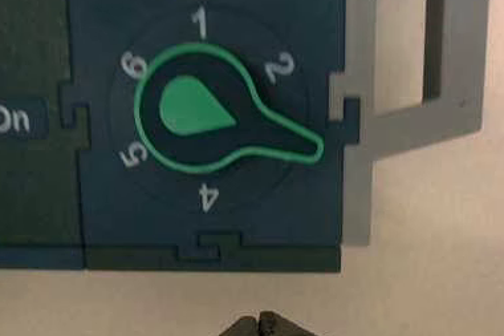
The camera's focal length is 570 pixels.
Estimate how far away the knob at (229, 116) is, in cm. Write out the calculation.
Physical size ≈ 3.7 cm
Endpoints: (179, 170), (257, 88)
Size in pixels = √((257 - 179)² + (170 - 88)²) = 113 px
Distance = focal length × physical size / size in pixels = 570 × 3.7 / 113 = 18.7 cm
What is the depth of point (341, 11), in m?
0.19
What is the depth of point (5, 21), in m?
0.21
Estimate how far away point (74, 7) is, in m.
0.20
